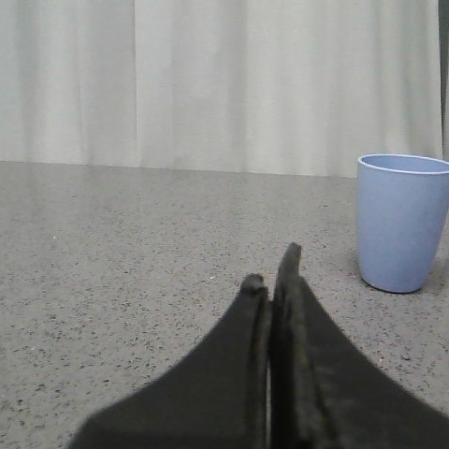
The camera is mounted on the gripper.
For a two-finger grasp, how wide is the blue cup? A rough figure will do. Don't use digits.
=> Seven centimetres.
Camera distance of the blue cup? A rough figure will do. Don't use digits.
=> Thirty-six centimetres.
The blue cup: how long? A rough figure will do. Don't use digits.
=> Twelve centimetres.
